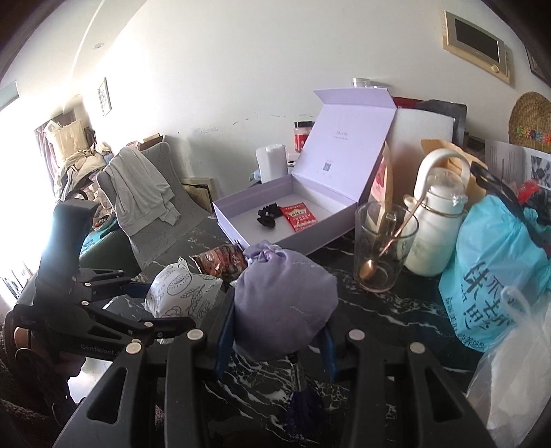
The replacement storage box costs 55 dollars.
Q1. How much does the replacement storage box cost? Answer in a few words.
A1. 55 dollars

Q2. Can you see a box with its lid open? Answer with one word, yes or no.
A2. Yes

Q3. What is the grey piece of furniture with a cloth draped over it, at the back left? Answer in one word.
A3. Chair

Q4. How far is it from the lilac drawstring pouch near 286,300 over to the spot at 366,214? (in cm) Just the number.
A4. 24.4

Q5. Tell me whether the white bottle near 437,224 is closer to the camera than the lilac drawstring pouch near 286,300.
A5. No.

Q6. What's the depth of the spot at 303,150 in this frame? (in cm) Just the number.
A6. 52.1

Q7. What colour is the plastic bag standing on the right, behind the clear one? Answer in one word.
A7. Blue

